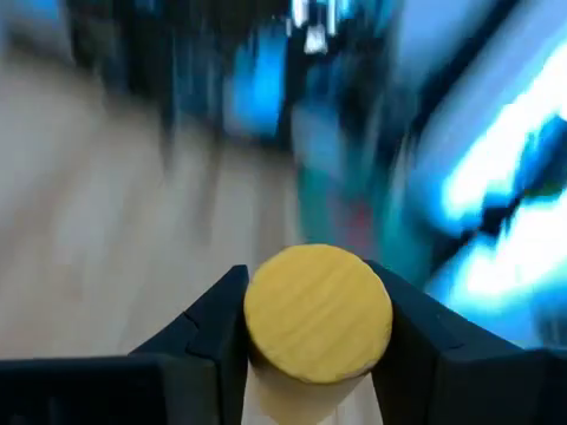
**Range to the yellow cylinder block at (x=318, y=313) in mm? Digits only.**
77

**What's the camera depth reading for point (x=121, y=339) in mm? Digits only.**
251

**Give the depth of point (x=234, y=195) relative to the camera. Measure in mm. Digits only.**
439

